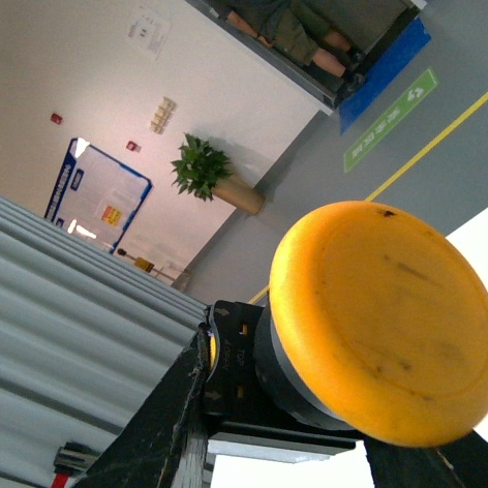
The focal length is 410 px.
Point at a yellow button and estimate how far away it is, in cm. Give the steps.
Location: (386, 317)
Opposite edges: (291, 228), (481, 418)
Span in pixels = sqrt((481 - 291)**2 + (418 - 228)**2) = 269 px
Real span ~ 3.8 cm
Depth = focal length * real span / span in pixels = 410 * 3.8 / 269 = 5.8 cm
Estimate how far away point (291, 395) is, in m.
0.073
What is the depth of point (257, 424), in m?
0.079
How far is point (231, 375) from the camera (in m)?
0.082
